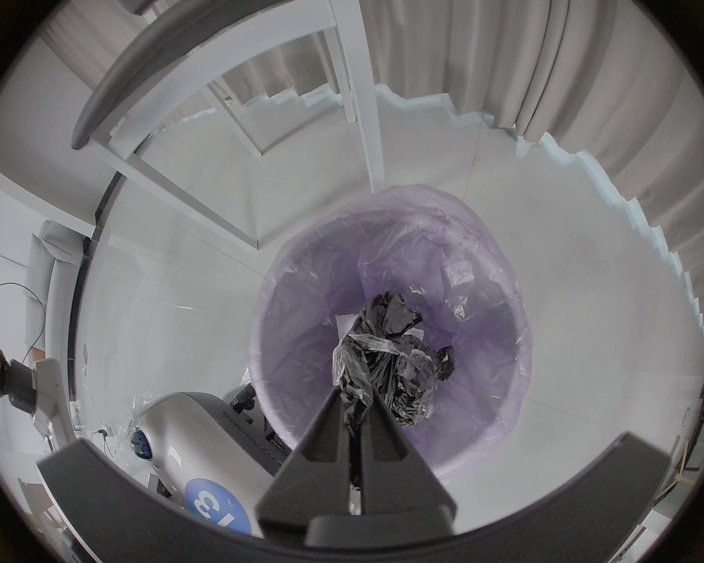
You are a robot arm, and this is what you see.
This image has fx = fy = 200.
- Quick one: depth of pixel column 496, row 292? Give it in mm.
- 133 millimetres.
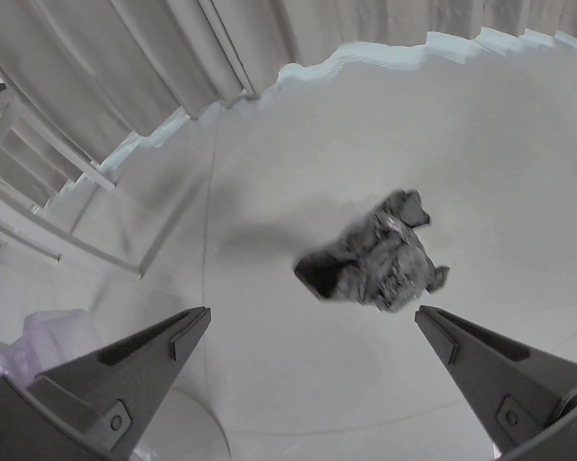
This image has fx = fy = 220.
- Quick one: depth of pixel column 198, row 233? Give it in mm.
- 394 millimetres.
